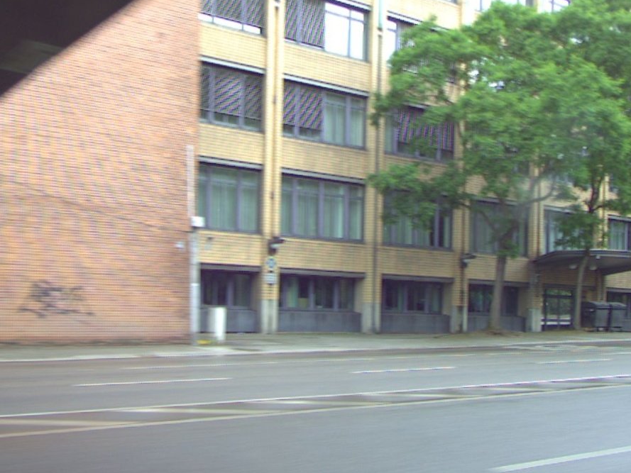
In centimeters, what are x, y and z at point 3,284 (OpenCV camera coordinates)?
(-900, 129, 1908)

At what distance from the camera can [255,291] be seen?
30.3m

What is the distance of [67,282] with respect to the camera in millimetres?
20351

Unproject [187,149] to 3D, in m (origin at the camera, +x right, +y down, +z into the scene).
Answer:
(-4.22, -2.74, 22.88)

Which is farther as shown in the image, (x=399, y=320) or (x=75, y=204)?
(x=399, y=320)

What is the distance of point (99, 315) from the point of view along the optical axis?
20846 mm

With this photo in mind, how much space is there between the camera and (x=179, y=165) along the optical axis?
22837mm

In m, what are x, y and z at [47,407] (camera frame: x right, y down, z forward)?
(-3.19, 1.95, 7.87)

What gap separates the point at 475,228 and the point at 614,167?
9.45 meters

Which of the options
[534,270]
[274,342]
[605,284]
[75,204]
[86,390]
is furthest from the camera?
[605,284]

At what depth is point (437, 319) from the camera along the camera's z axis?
36948 mm

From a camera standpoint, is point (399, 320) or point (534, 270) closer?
point (399, 320)

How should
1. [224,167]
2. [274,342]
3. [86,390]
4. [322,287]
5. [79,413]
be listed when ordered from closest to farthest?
[79,413] < [86,390] < [274,342] < [224,167] < [322,287]

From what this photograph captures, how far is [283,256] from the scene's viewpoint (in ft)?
102

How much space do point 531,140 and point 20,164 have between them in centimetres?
1709

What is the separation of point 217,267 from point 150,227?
7.96 m

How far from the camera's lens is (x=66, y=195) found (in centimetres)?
2044

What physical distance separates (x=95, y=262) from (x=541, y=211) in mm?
29895

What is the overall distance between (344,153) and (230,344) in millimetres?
14601

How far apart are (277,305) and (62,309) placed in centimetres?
1260

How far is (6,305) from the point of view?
19121 millimetres

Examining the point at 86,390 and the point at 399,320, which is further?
the point at 399,320

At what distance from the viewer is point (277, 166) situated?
102 feet
